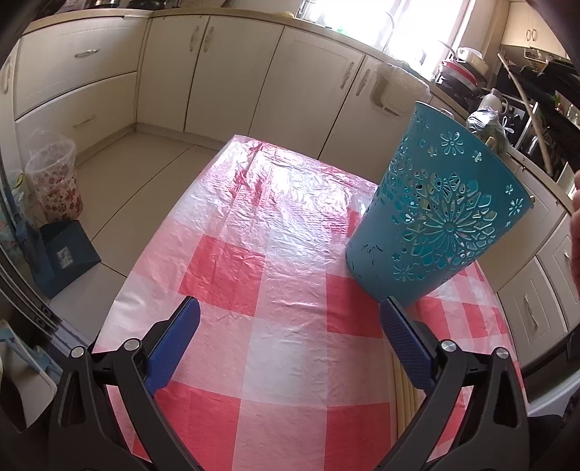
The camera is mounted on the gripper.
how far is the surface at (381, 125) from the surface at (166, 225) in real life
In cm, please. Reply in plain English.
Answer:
Straight line: 104.6cm.
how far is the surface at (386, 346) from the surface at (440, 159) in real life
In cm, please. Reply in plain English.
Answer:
Straight line: 15.0cm.
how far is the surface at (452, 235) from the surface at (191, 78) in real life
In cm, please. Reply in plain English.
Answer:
Straight line: 121.2cm.
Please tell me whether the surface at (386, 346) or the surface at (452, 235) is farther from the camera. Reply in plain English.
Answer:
The surface at (386, 346) sits farther back.
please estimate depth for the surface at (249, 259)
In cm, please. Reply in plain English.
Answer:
The surface at (249, 259) sits about 17.5cm away.
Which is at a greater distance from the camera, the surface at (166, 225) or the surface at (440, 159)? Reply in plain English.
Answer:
The surface at (166, 225) lies farther out.
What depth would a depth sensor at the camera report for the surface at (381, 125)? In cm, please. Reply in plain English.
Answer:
Roughly 90.0cm from the viewpoint.
